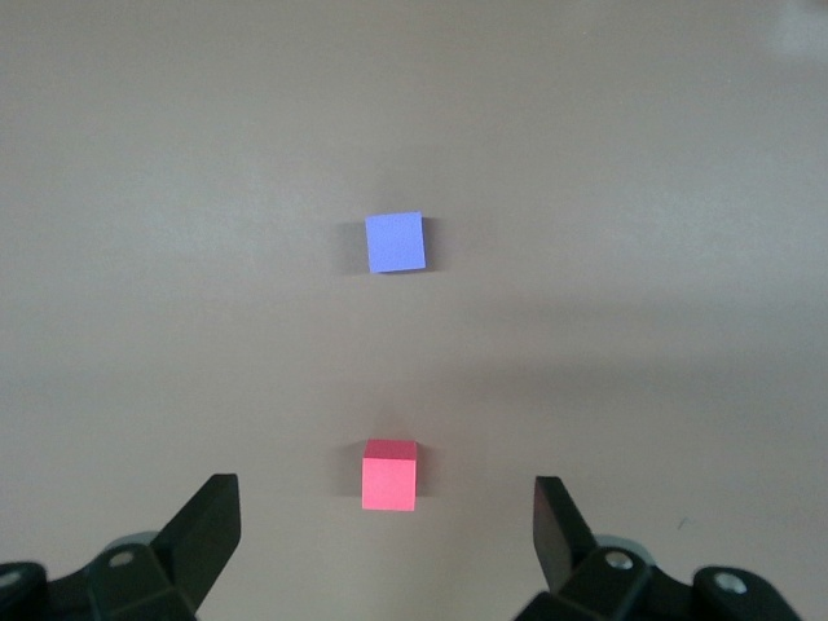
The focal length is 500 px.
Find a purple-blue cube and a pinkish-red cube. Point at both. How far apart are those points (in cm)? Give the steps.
Purple-blue cube: pixel (393, 243), depth: about 53.9 cm
Pinkish-red cube: pixel (390, 475), depth: about 57.0 cm
Gap across the image: about 25.9 cm
Depth gap = 57.0 - 53.9 = 3.1 cm
Total distance = sqrt(gap across the image^2 + depth gap^2) = sqrt(25.9^2 + 3.1^2) = 26.1 cm
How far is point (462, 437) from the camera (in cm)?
62.6
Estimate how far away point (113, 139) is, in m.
0.579
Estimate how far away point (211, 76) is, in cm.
57.2
